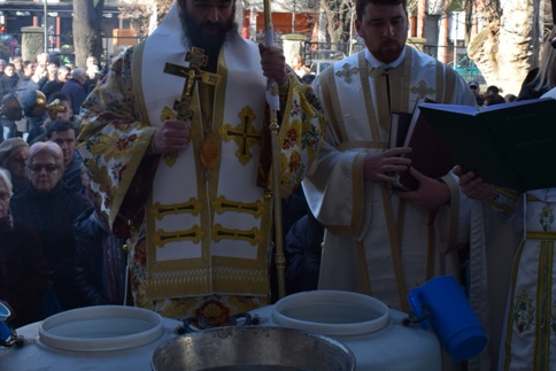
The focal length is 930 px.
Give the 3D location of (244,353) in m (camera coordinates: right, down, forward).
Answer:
(-0.08, 0.41, 2.33)

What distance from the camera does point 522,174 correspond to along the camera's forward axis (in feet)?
10.3

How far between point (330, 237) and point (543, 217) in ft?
2.93

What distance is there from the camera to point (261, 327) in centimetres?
231

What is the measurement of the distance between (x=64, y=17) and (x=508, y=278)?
1466 inches

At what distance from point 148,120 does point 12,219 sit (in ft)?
6.65

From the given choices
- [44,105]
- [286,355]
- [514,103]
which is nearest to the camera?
[286,355]

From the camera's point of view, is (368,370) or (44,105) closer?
(368,370)

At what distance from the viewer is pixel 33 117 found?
10.8 meters

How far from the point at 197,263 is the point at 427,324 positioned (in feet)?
2.77

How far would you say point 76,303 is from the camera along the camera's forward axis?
4.97m

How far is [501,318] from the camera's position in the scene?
3.95 metres

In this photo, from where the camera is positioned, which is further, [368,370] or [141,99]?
[141,99]

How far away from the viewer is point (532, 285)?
3616 millimetres

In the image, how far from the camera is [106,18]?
3981cm

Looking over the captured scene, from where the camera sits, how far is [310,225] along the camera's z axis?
4.48 meters

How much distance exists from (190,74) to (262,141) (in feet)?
1.17

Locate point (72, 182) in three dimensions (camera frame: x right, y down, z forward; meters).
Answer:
(-1.21, -0.02, 5.51)

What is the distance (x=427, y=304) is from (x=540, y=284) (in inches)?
38.6

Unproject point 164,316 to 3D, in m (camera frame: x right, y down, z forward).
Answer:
(-0.38, 0.44, 3.21)

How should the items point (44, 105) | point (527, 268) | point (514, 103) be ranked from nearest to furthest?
point (514, 103)
point (527, 268)
point (44, 105)

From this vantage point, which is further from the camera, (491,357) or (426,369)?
(491,357)

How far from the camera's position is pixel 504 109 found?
2.91 metres
